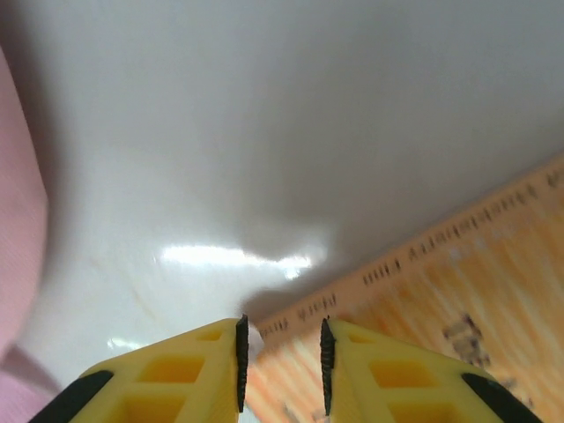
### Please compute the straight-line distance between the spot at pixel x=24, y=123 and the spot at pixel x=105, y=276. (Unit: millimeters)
around 57 millimeters

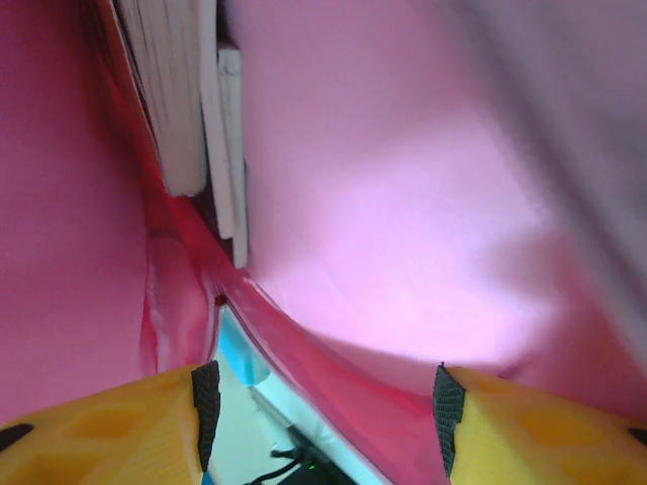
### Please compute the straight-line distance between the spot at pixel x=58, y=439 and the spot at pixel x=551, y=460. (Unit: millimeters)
around 74 millimeters

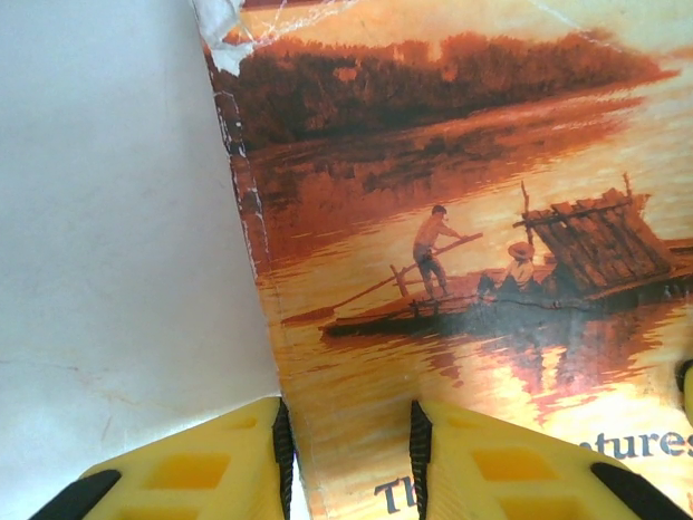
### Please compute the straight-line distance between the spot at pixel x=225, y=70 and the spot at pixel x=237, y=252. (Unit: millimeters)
around 37 millimeters

